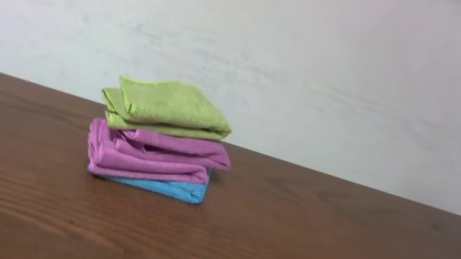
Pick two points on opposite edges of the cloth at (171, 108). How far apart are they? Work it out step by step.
Real span ≈ 15.1 cm
Endpoints: (105, 102), (220, 113)
Span in the image = sqrt((220 - 105)^2 + (113 - 102)^2) = 116 px
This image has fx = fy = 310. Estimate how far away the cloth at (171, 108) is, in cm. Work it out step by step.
Distance from the camera = focal length * real span / span in the image = 310 * 15.1 / 116 = 40.4 cm
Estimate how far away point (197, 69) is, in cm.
59.0
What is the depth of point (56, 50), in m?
0.59
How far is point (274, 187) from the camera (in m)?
0.52
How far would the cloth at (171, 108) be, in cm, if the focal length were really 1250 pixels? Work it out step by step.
Distance from the camera = focal length * real span / span in the image = 1250 * 15.1 / 116 = 162.7 cm
